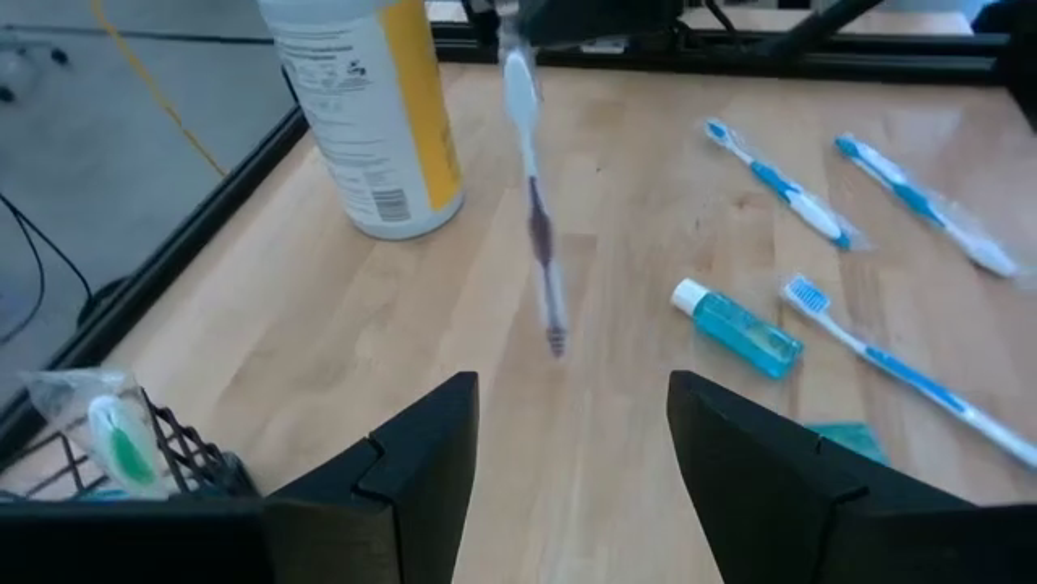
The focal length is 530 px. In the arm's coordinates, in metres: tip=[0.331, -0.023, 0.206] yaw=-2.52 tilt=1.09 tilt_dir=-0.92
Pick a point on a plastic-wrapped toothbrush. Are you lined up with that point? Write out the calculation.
Plastic-wrapped toothbrush: pixel (942, 213)
Going straight down, the gripper lands: below the picture
Gap right in the picture ≈ 0.311 m
Gap up in the picture ≈ 0.268 m
Picture right, in the arm's axes = (cos(yaw), sin(yaw)) = (cos(-2.52), sin(-2.52)) = (-0.813, -0.582)
Picture up, in the arm's axes = (-sin(yaw), cos(yaw)) = (0.582, -0.813)
Move = gap right × picture right + gap up × picture up = 0.311 × (-0.813, -0.582) + 0.268 × (0.582, -0.813) = (-0.097, -0.399) m
Goal = tip + move = (0.331, -0.023) + (-0.097, -0.399) = (0.234, -0.422) m
Length of the move = √((-0.097)² + (-0.399)²) = 0.411 m
Lined up (within 0.02 m)? 0.411 ≥ 0.02, so no
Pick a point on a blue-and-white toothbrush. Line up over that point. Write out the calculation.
Blue-and-white toothbrush: pixel (812, 210)
Going straight down, the gripper lands: below the picture
Gap right in the picture ≈ 0.216 m
Gap up in the picture ≈ 0.282 m
Picture right, in the arm's axes = (cos(yaw), sin(yaw)) = (cos(-2.52), sin(-2.52)) = (-0.813, -0.582)
Picture up, in the arm's axes = (-sin(yaw), cos(yaw)) = (0.582, -0.813)
Move = gap right × picture right + gap up × picture up = 0.216 × (-0.813, -0.582) + 0.282 × (0.582, -0.813) = (-0.011, -0.355) m
Goal = tip + move = (0.331, -0.023) + (-0.011, -0.355) = (0.320, -0.378) m
Length of the move = √((-0.011)² + (-0.355)²) = 0.355 m
Lined up before the move (within 0.02 m)? 0.355 ≥ 0.02, so no
